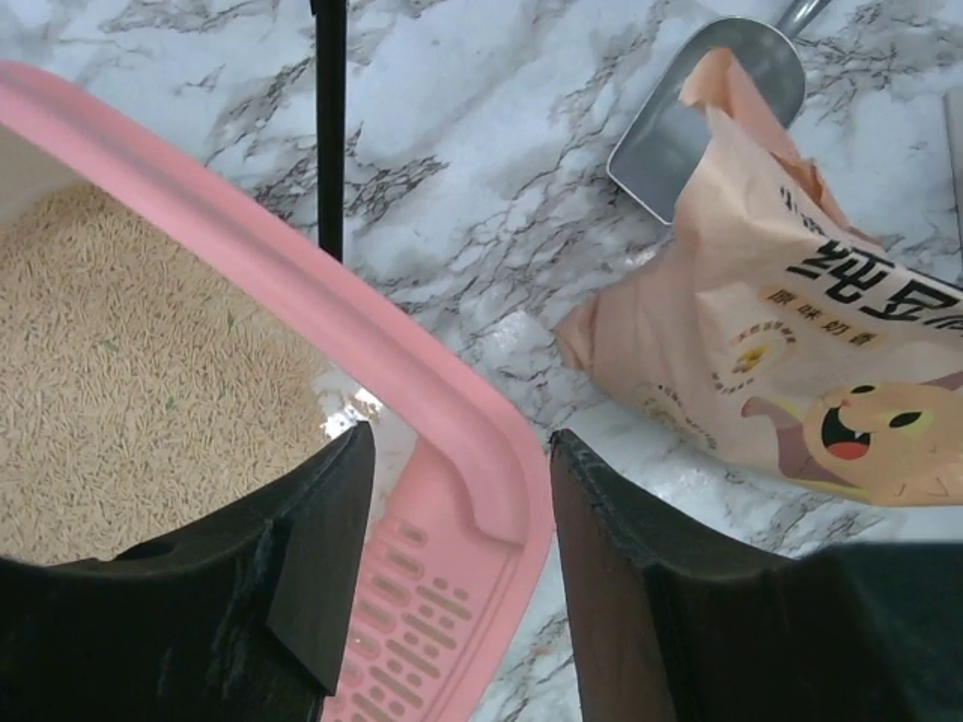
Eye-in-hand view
### To push the smooth grey metal scoop located at x=653, y=161 off the nearer of the photo's left and right edges, which side of it do I poke, right or left?
A: left
B: right
A

### Would a gripper entering from the left border of the photo reach the bag located at x=771, y=337 sooner than one entering from the right border?
A: no
B: yes
A

